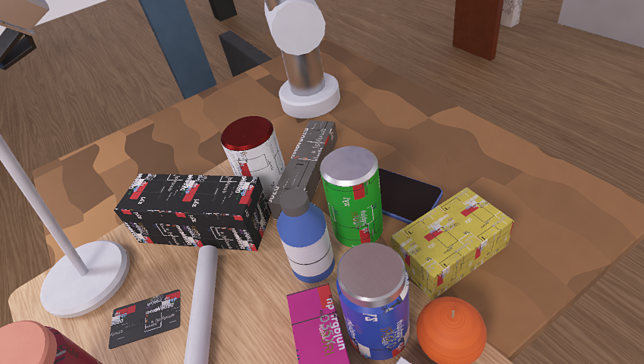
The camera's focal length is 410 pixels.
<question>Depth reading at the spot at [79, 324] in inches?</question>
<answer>Roughly 20.2 inches from the viewpoint.</answer>
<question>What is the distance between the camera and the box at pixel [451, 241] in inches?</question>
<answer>Its depth is about 18.0 inches.</answer>
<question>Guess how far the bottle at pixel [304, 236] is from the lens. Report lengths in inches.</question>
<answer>It's 17.4 inches away.</answer>
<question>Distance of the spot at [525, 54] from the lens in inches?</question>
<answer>It's roughly 88.0 inches from the lens.</answer>
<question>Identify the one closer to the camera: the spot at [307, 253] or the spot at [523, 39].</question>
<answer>The spot at [307, 253].</answer>
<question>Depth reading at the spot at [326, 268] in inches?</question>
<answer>The spot at [326, 268] sits about 19.5 inches away.</answer>
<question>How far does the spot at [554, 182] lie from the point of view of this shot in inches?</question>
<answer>The spot at [554, 182] sits about 21.8 inches away.</answer>
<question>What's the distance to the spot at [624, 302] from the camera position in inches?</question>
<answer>48.0 inches.</answer>
